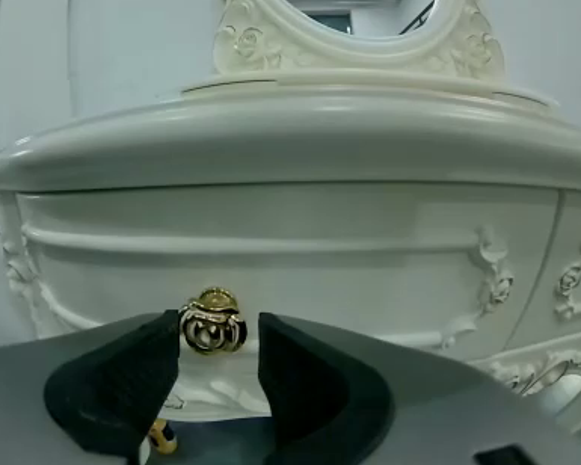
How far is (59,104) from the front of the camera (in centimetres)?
35.4

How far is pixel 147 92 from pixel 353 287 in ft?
1.975

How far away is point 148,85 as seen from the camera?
15.99 inches

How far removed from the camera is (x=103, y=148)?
59mm

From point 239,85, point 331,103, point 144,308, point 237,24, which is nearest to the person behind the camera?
point 331,103

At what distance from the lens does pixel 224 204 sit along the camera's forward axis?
9.0cm

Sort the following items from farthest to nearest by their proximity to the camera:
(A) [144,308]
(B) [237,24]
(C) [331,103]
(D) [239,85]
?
1. (B) [237,24]
2. (D) [239,85]
3. (A) [144,308]
4. (C) [331,103]

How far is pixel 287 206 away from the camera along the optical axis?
94 mm

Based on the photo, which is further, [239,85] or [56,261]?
[239,85]

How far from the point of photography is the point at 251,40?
35.6cm

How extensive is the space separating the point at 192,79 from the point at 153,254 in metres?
0.502

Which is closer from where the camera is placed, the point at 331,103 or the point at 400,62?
the point at 331,103

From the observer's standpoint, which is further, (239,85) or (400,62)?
(400,62)

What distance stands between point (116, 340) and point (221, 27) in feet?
1.805

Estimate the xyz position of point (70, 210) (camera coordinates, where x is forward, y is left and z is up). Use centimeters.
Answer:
(7.6, 10.6, 0.8)

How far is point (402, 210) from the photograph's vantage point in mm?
103

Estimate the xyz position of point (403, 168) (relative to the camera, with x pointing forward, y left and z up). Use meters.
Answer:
(0.095, -0.049, 0.025)

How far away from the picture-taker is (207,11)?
1.142ft

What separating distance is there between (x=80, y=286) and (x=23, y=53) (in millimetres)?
718

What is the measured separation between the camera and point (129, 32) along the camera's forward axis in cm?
34.4

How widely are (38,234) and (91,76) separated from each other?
0.671m

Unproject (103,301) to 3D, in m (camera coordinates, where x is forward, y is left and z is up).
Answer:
(0.094, 0.098, -0.042)

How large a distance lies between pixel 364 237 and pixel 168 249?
88 mm
